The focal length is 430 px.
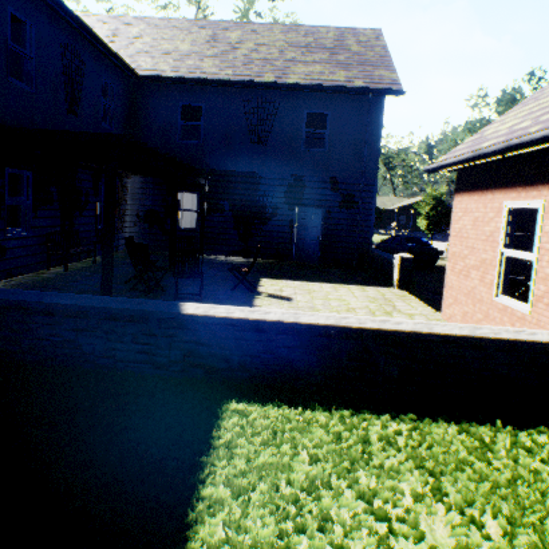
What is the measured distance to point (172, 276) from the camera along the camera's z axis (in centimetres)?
1188

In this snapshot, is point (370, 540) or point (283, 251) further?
point (283, 251)

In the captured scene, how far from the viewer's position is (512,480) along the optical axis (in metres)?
3.60

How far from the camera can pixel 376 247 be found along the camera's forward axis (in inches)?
1043

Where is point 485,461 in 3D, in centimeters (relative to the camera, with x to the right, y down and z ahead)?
(183, 161, 390)

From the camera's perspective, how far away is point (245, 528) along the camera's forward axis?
113 inches

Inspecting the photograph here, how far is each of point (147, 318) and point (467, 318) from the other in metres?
5.87

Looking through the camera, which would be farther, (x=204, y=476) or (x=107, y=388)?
(x=107, y=388)

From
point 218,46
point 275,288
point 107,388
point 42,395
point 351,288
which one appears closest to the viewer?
point 42,395

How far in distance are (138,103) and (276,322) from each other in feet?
48.8

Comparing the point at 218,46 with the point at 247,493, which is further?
the point at 218,46

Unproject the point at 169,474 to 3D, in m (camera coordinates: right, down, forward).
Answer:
(-0.80, 1.50, 3.33)

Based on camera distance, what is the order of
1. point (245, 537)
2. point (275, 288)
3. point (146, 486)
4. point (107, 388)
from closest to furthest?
1. point (245, 537)
2. point (146, 486)
3. point (107, 388)
4. point (275, 288)

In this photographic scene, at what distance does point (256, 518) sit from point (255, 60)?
59.4 feet

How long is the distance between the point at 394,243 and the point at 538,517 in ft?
71.5

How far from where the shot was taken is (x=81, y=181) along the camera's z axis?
12922mm

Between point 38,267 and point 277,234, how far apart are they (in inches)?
356

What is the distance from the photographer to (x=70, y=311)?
5031 millimetres

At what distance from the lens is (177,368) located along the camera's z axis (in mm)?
5117

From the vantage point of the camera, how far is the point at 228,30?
20018mm

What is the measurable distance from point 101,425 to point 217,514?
1540 millimetres

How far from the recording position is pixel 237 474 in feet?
11.2

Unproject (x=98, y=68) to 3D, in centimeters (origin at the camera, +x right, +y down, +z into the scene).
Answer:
(-575, -672, 1338)
